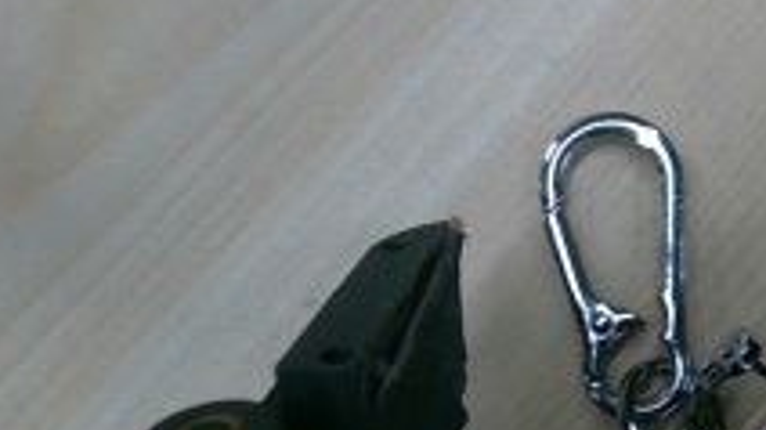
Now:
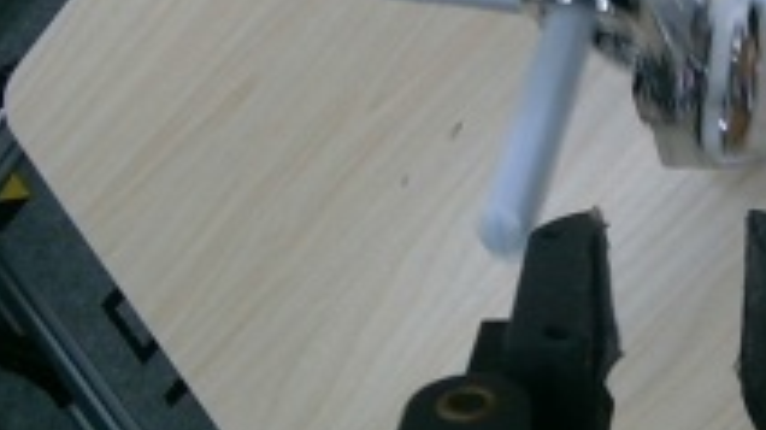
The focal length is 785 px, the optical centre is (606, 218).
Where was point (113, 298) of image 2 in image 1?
out of view
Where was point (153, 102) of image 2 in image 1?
out of view
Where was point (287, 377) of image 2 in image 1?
out of view
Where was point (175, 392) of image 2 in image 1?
out of view
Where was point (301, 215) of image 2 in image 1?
out of view
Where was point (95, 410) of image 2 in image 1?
out of view
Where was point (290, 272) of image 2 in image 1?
out of view
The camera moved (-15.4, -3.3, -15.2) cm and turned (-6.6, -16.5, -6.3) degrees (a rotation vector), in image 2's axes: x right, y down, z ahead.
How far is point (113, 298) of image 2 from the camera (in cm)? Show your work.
Same point in image 1: out of view, so can't triangulate
Depth by eye: about 105.9 cm
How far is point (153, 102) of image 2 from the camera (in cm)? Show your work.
Same point in image 1: out of view, so can't triangulate
Depth by eye: about 37.8 cm
